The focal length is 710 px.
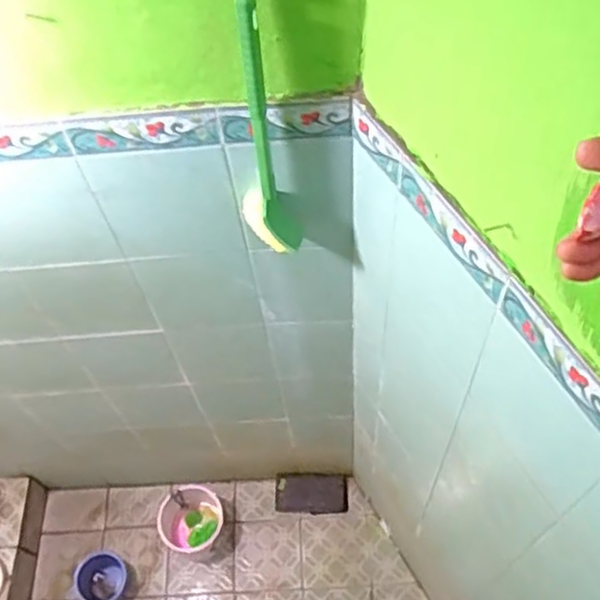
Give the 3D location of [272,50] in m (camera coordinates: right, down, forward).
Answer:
(-0.033, -0.305, 0.859)

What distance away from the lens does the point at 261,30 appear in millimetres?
832

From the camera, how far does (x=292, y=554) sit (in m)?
2.24

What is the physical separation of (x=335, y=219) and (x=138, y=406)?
2.838ft

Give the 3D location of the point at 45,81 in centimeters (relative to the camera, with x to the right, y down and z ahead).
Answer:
(-32.1, -27.5, 88.7)

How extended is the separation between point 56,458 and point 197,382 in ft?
2.73

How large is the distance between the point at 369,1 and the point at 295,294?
25.10 inches

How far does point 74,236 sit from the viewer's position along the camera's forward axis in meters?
1.15

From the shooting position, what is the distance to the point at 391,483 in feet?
6.21

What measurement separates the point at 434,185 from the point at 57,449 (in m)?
1.76

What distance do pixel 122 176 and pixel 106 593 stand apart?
155.6cm

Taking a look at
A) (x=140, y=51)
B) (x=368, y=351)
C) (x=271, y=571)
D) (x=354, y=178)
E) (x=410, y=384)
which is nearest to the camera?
(x=140, y=51)

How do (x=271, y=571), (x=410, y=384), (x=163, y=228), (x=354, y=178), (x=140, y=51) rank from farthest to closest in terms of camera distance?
(x=271, y=571) > (x=410, y=384) > (x=163, y=228) > (x=354, y=178) > (x=140, y=51)

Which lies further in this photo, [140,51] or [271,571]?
[271,571]

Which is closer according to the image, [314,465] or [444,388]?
[444,388]

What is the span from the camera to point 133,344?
58.63 inches

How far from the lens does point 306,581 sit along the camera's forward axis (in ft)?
7.24

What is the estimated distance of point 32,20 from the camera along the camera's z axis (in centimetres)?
82.4

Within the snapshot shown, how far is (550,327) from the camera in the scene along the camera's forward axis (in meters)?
0.72

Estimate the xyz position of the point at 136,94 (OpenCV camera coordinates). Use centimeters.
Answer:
(-21.2, -26.6, 91.2)

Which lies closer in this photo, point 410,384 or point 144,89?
point 144,89

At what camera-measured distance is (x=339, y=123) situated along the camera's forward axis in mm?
952

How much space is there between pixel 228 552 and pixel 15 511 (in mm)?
671
